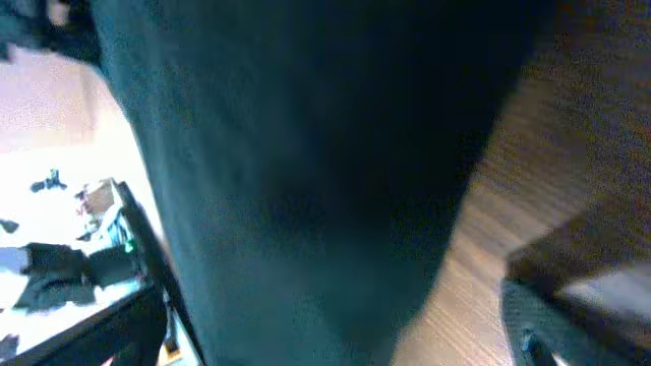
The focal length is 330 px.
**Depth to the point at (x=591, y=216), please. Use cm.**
8.0 centimetres

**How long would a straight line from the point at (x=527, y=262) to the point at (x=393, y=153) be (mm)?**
51 millimetres

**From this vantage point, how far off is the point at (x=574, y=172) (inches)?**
3.2 inches

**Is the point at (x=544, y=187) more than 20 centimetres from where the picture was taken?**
no

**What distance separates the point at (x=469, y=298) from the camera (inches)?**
4.3 inches

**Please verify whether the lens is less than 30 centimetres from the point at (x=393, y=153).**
yes

